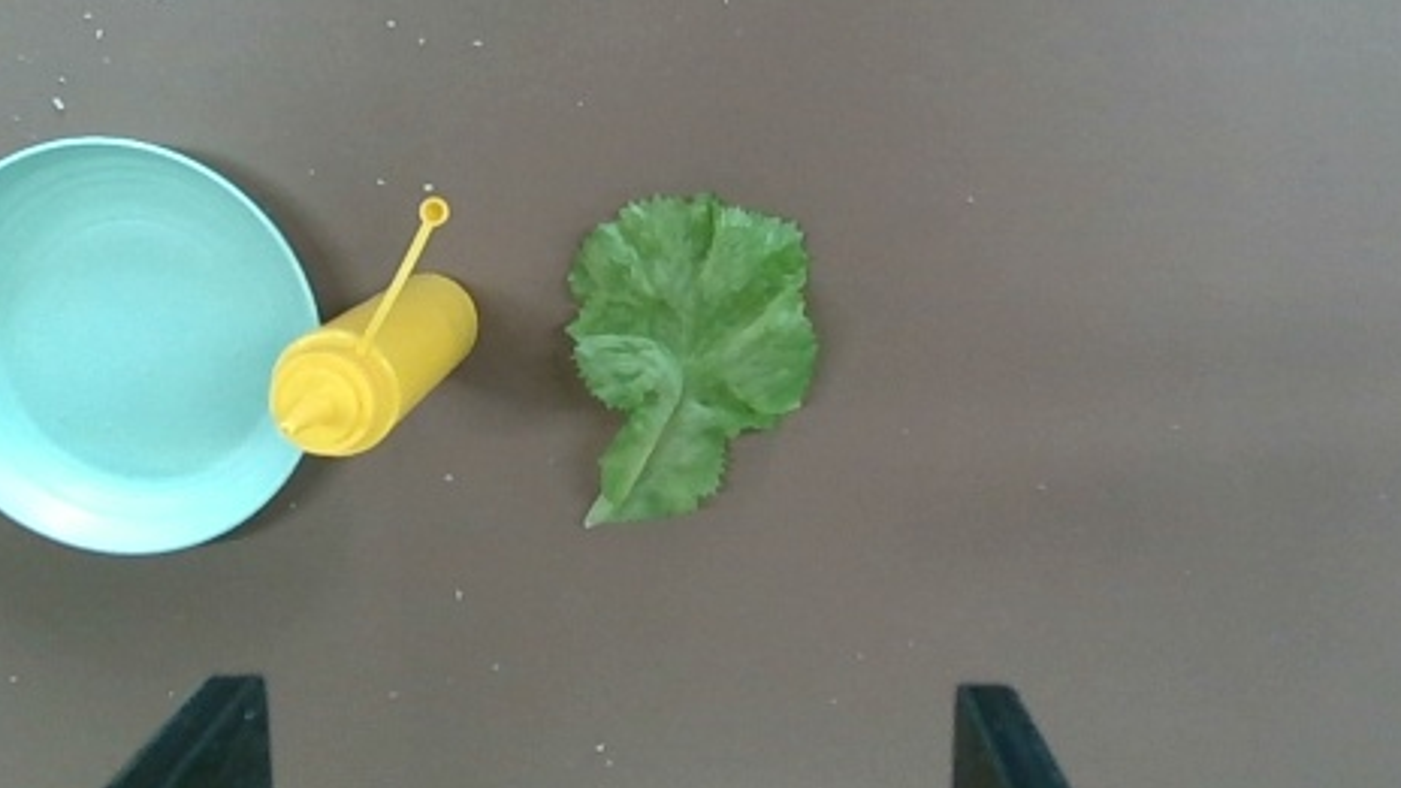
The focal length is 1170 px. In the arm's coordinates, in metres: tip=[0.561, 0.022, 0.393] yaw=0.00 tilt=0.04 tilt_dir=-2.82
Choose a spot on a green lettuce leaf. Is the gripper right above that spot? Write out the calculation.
Green lettuce leaf: at (692, 342)
Spot straight below the gripper: (697, 308)
Offset right in the image ≈ -0.003 m
Offset up in the image ≈ -0.016 m
Image right, in the arm's axes = (cos(yaw), sin(yaw)) = (cos(0.00), sin(0.00)) = (1.000, 0.000)
Image up, in the arm's axes = (-sin(yaw), cos(yaw)) = (0.000, 1.000)
Move = offset right × image right + offset up × image up = -0.003 × (1.000, 0.000) + (-0.016) × (0.000, 1.000) = (-0.003, -0.016) m
Goal = tip + move = (0.561, 0.022) + (-0.003, -0.016) = (0.558, 0.006) m
Length of the move = √((-0.003)² + (-0.016)²) = 0.016 m
Lined up (within 0.02 m)? 0.016 < 0.02, so yes
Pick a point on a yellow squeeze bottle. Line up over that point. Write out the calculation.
Yellow squeeze bottle: at (375, 366)
Spot straight below the gripper: (697, 308)
Offset right in the image ≈ -0.112 m
Offset up in the image ≈ 0.000 m
Image right, in the arm's axes = (cos(yaw), sin(yaw)) = (cos(0.00), sin(0.00)) = (1.000, 0.000)
Image up, in the arm's axes = (-sin(yaw), cos(yaw)) = (0.000, 1.000)
Move = offset right × image right + offset up × image up = -0.112 × (1.000, 0.000) + 0.000 × (0.000, 1.000) = (-0.112, 0.000) m
Goal = tip + move = (0.561, 0.022) + (-0.112, 0.000) = (0.449, 0.022) m
Length of the move = √((-0.112)² + 0.000²) = 0.112 m
Lined up already (within 0.02 m)? 0.112 ≥ 0.02, so no
